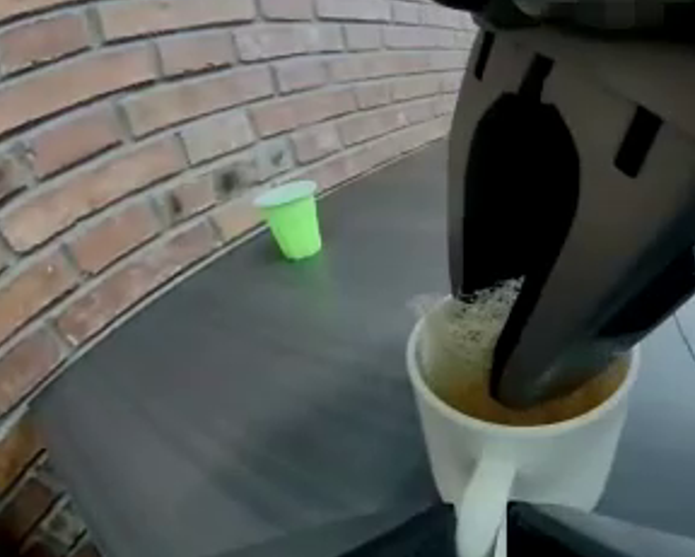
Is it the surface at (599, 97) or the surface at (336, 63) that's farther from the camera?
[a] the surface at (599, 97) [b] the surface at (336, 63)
b
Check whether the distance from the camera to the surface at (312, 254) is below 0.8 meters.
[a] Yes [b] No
a
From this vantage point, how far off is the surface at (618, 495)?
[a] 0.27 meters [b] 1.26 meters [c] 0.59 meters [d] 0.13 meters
d
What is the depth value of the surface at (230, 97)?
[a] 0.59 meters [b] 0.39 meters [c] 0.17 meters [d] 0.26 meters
a
